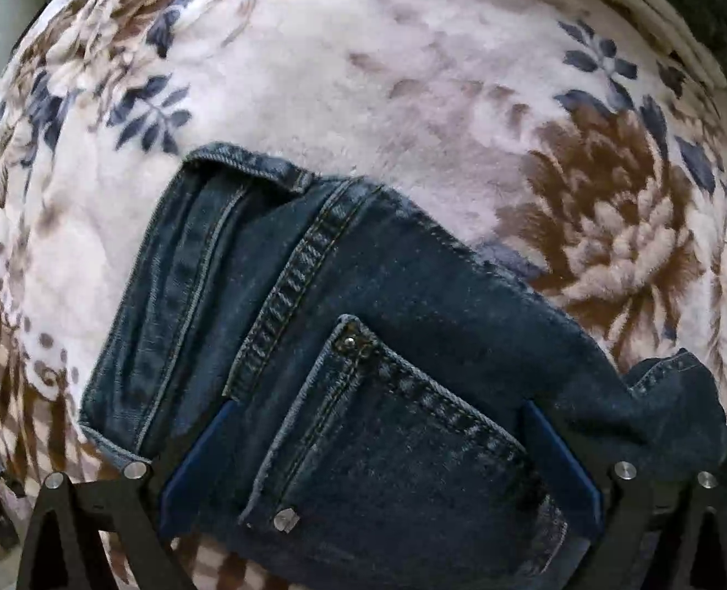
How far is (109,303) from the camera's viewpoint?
16.6 centimetres

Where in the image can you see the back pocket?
(404,453)

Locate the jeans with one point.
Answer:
[376,365]

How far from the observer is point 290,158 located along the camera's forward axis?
0.166 metres

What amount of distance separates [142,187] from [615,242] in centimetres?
28.3

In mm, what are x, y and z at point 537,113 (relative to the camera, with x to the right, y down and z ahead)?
(103, -109, 161)

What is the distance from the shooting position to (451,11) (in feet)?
0.539

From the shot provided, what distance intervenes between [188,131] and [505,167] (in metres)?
0.186

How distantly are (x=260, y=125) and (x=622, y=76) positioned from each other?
26.5 cm

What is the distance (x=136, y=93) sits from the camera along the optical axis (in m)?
0.172

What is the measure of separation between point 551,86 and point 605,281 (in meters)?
0.129

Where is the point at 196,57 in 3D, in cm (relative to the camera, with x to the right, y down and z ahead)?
(-11.8, -16.5, 17.0)

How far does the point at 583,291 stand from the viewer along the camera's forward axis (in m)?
0.148

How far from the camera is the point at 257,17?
0.168 metres

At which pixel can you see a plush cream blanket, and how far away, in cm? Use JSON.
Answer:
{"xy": [376, 80], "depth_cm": 16.6}

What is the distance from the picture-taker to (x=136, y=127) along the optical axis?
171mm

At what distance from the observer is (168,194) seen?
0.483 feet
